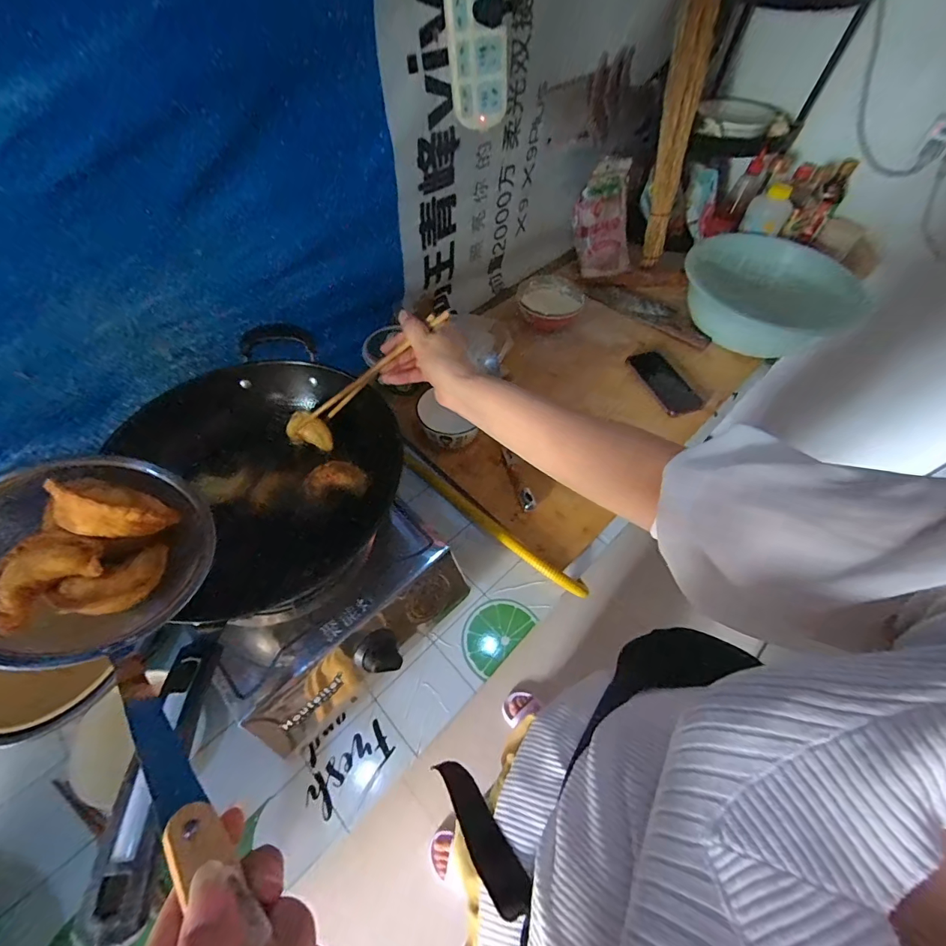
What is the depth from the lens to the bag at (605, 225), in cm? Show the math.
Edges: (604, 158), (602, 278)
Real size across the view ~ 28.3 cm
Size in the image = sqrt((604 - 602)**2 + (278 - 158)**2) = 120 px
Focal length ~ 420 px
Depth = focal length * real size / size in the image = 420 * 28.3 / 120 = 99.0 cm
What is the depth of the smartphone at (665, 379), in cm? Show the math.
Edges: (638, 353), (691, 413)
Real size across the view ~ 16.2 cm
Size in the image = sqrt((691 - 638)**2 + (413 - 353)**2) = 80 px
Depth = focal length * real size / size in the image = 420 * 16.2 / 80 = 85.0 cm
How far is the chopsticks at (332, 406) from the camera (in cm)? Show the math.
Edges: (288, 437), (449, 319)
Real size across the view ~ 23.0 cm
Size in the image = sqrt((449 - 288)**2 + (437 - 319)**2) = 200 px
Depth = focal length * real size / size in the image = 420 * 23.0 / 200 = 48.3 cm
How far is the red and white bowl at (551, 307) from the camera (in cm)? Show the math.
Edges: (517, 300), (585, 300)
Real size across the view ~ 14.8 cm
Size in the image = 585 - 517 = 68 px
Depth = focal length * real size / size in the image = 420 * 14.8 / 68 = 91.4 cm
